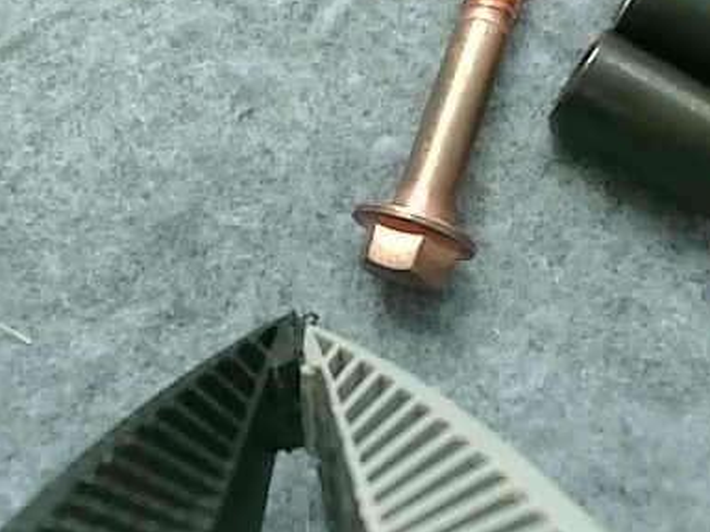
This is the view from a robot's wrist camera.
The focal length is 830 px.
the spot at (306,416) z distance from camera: 4.8 inches
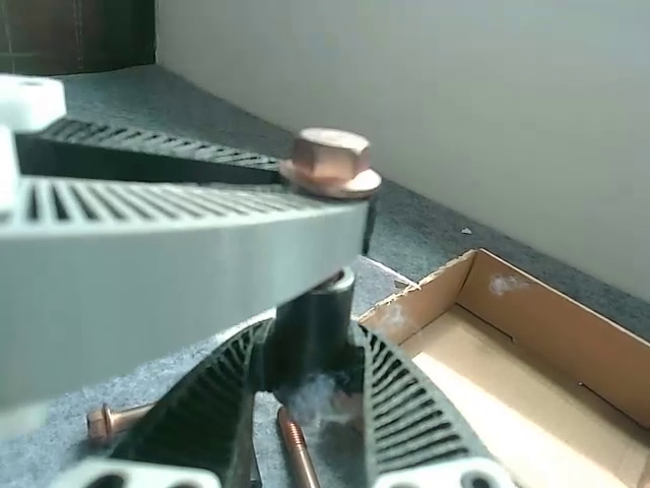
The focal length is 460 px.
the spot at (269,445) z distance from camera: 9.2 inches
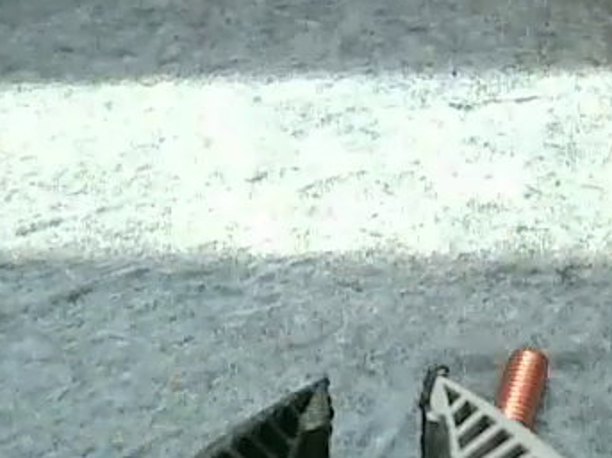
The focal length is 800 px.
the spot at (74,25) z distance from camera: 11.1 inches
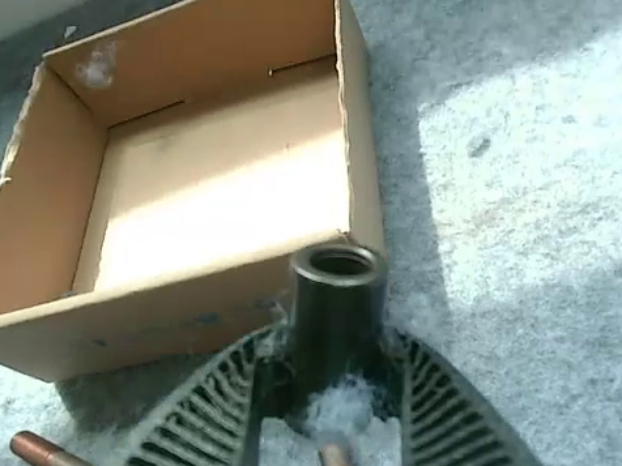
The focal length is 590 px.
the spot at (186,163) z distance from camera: 11.9 inches
